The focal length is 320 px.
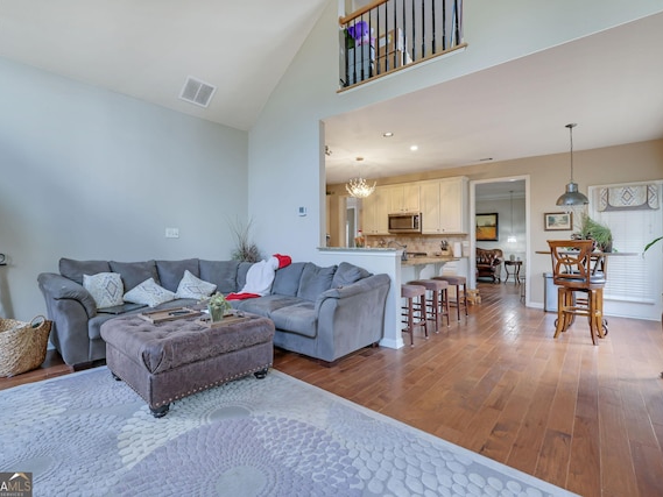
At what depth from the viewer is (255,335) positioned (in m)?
2.59

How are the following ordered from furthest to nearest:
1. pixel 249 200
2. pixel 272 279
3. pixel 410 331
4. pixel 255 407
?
pixel 249 200 → pixel 272 279 → pixel 410 331 → pixel 255 407

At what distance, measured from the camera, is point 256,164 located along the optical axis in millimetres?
5259

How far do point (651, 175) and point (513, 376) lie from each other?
435 centimetres

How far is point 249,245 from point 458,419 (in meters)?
3.97

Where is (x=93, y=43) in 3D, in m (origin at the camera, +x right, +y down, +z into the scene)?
(-2.54, -2.19, 3.46)

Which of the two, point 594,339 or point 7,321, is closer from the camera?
point 7,321

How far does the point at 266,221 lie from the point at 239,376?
2922 millimetres

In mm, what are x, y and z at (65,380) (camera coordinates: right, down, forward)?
(-2198, 1089, 2679)

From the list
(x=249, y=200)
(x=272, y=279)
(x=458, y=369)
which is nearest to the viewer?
(x=458, y=369)

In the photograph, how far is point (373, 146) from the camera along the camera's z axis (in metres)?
5.20

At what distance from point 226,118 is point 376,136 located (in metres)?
2.32

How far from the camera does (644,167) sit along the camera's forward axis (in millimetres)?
4838

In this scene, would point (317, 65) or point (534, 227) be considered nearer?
point (317, 65)

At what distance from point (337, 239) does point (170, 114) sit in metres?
5.19

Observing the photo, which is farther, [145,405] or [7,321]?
[7,321]

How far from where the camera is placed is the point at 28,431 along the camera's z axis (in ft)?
6.36

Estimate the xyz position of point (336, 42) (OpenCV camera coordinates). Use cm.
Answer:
(6, -258, 407)

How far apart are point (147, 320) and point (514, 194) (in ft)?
33.8

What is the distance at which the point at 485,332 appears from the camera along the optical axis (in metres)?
4.12

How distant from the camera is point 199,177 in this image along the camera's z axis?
4831 mm

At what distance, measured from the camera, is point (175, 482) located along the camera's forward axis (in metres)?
1.52

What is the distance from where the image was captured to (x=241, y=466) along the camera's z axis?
164cm
